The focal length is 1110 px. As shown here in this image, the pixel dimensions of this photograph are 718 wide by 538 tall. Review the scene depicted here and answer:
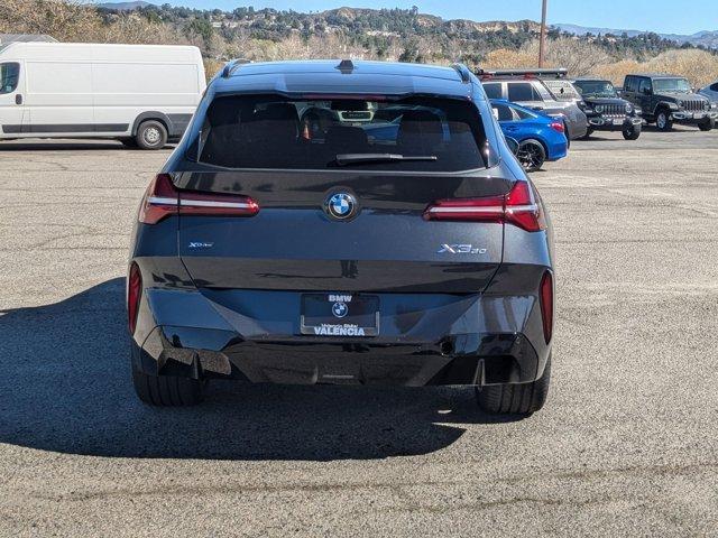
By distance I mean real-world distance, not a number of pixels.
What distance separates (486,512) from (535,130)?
55.9 feet

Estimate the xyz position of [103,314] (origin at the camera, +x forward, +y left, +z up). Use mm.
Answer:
(7723, 1778, -317)

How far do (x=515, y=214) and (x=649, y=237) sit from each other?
7.54 metres

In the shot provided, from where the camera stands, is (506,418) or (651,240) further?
(651,240)

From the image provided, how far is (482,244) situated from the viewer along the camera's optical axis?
15.3ft

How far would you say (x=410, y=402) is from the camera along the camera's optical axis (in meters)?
5.76

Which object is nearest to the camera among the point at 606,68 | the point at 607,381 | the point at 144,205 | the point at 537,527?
the point at 537,527

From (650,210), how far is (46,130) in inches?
576

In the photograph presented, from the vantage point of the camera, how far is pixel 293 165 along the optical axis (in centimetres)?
475

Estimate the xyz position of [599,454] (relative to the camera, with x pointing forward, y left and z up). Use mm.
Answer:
(4965, -1078, -832)

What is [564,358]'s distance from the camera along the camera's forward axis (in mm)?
6715

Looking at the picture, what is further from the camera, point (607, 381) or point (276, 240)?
point (607, 381)

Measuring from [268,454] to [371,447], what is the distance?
0.47m

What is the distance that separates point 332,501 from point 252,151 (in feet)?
5.06

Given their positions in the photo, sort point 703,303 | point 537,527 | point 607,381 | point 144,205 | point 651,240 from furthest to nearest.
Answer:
point 651,240
point 703,303
point 607,381
point 144,205
point 537,527

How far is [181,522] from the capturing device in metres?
4.15

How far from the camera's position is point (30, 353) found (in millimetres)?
6637

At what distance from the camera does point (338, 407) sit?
567 cm

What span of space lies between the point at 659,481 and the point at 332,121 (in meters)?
2.11

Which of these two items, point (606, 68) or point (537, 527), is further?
point (606, 68)

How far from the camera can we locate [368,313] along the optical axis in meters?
4.62

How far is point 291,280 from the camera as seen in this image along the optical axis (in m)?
4.61

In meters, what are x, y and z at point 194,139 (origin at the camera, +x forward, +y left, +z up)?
(4.91, 0.73, 0.57)
